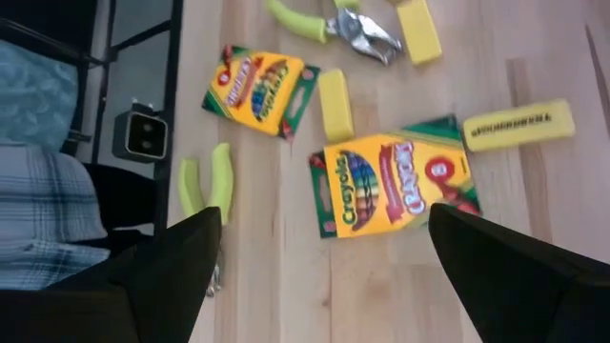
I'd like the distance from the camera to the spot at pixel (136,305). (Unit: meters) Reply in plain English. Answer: 0.060 m, roughly.
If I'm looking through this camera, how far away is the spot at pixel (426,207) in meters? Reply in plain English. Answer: 0.204 m, roughly.
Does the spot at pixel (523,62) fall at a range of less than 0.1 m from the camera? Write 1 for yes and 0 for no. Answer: 0
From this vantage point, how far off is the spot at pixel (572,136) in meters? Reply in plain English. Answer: 0.184 m.
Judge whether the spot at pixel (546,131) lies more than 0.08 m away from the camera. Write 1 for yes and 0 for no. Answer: 1
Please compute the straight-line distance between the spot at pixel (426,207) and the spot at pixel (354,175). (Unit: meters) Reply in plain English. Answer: About 0.054 m apart.
